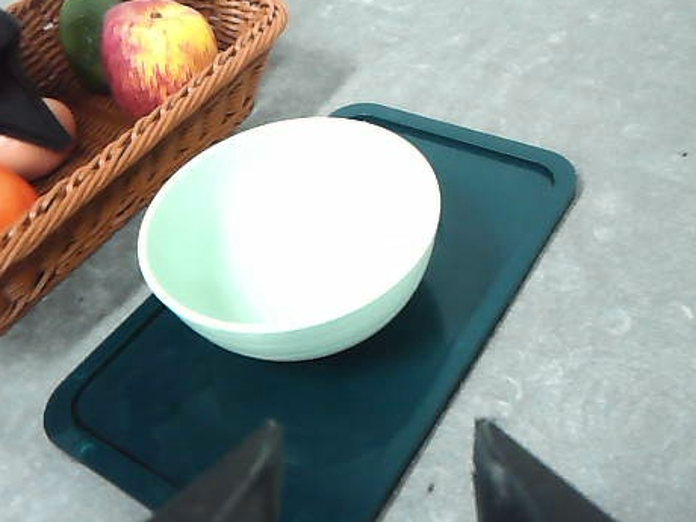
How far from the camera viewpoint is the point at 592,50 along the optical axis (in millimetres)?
456

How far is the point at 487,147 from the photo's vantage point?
1.296 feet

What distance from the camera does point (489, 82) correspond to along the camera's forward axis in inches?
17.71

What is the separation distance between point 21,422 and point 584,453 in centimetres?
25.6

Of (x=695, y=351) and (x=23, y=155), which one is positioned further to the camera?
(x=23, y=155)

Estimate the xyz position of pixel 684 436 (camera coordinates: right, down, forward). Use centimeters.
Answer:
(13.7, 7.1, 27.3)

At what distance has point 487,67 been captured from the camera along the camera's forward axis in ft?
1.511

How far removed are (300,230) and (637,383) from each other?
0.179 m

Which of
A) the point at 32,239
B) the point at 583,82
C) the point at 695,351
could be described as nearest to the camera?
the point at 695,351

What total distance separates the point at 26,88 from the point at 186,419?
0.203 meters

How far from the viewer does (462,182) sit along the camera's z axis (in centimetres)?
38.6

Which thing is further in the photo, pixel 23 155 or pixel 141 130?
pixel 23 155

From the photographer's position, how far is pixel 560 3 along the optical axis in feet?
1.637

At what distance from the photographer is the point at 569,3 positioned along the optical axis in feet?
1.632

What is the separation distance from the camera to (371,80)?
471mm

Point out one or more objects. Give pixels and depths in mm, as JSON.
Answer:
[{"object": "tray", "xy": [332, 431], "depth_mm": 295}, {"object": "green bowl", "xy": [291, 233], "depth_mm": 359}]

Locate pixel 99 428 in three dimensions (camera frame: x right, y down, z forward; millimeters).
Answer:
(-113, 77, 316)

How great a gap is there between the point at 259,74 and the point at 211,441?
9.49 inches
